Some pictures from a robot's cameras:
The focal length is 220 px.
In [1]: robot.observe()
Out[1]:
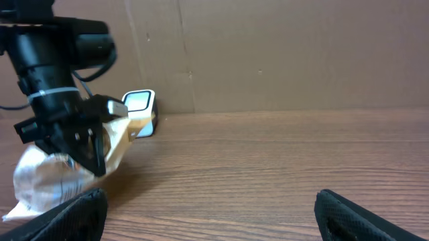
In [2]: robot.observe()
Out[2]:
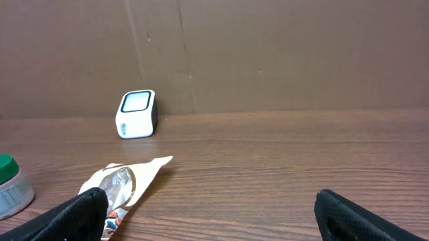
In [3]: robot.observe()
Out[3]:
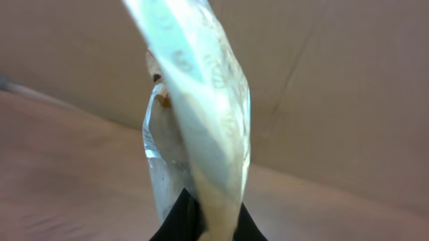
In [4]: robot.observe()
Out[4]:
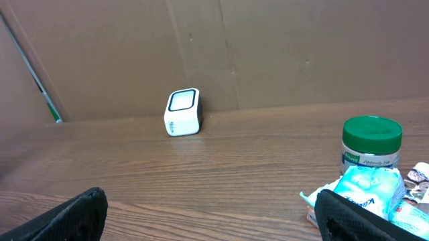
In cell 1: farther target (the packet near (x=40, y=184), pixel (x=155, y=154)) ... pixel (x=155, y=154)
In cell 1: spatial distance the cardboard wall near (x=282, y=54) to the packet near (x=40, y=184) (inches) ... 20.9
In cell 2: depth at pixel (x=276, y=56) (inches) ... 21.4
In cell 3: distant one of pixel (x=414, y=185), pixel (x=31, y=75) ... pixel (x=31, y=75)
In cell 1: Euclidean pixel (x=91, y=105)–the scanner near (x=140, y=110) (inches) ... 9.9
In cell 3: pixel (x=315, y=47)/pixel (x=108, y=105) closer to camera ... pixel (x=315, y=47)
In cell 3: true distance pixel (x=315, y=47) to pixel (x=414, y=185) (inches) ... 14.9
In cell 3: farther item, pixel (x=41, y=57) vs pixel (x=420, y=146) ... pixel (x=41, y=57)
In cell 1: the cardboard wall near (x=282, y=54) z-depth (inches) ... 21.3
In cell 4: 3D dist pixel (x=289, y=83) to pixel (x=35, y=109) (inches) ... 41.9
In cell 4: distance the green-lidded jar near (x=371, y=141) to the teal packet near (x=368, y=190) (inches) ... 3.5
